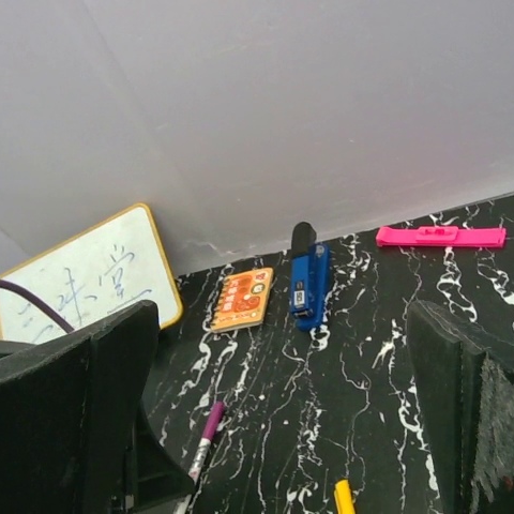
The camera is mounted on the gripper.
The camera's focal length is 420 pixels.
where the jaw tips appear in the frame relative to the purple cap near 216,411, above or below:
above
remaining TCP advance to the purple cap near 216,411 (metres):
0.090
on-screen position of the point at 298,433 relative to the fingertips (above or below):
below
